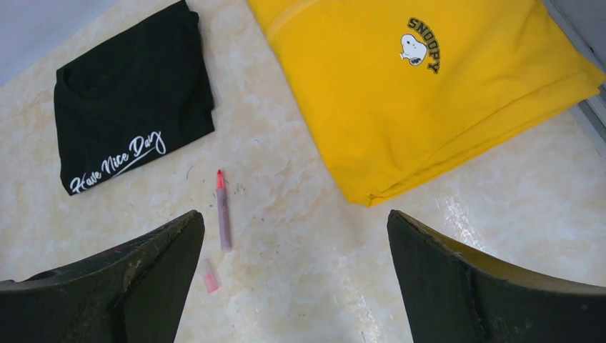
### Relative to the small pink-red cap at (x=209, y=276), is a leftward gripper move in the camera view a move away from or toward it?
Toward

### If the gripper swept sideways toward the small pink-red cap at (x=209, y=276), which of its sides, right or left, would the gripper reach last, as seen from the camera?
Left

